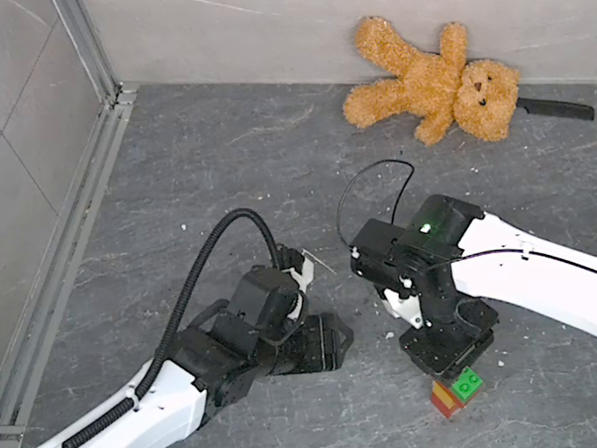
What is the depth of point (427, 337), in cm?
69.8
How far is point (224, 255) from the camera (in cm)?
100.2
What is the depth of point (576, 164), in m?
1.12
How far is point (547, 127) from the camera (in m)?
1.18
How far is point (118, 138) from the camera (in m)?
1.17
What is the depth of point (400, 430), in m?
0.84
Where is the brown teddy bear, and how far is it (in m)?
(446, 93), 1.136 m
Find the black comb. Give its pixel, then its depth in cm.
(582, 111), 119.9 cm
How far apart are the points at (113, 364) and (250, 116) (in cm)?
48.4
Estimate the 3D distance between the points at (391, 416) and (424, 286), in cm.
35.7
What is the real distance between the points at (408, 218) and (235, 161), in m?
0.33
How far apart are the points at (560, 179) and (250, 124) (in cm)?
56.8
